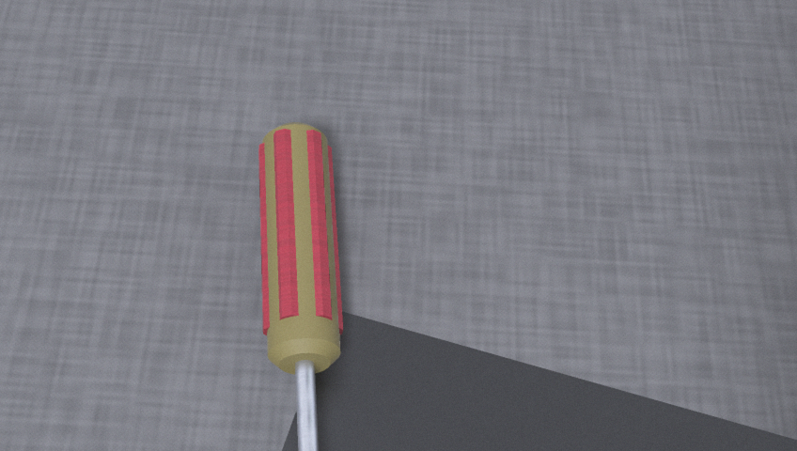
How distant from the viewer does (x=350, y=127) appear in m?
0.382

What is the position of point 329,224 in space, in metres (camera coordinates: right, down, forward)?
(-0.020, 0.000, 0.344)

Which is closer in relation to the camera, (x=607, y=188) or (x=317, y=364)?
(x=317, y=364)

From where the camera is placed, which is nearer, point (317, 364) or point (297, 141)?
point (317, 364)

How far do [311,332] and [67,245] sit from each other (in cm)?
8.7

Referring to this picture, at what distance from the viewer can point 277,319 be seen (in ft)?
1.061

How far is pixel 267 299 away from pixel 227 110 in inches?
3.19

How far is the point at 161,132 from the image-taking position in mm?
377

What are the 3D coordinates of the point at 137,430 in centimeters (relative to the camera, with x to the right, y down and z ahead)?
(-7.2, 5.7, 32.4)

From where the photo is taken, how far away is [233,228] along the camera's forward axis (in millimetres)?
360

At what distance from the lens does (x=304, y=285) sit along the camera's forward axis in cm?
32.6

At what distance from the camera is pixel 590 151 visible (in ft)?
1.253

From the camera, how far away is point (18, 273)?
0.348m

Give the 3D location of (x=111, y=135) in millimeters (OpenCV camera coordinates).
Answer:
(-92, -29, 376)

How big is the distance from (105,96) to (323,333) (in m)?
0.122

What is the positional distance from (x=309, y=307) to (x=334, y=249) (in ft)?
0.085

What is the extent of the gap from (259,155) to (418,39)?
0.262 ft

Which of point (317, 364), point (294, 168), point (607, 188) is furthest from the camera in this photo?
point (607, 188)

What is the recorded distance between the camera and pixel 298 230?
336 mm

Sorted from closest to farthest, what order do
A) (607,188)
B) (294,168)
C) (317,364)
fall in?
(317,364) < (294,168) < (607,188)

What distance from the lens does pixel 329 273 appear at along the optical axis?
33.3 cm

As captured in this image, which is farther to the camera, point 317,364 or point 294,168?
point 294,168

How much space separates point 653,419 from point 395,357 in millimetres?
76
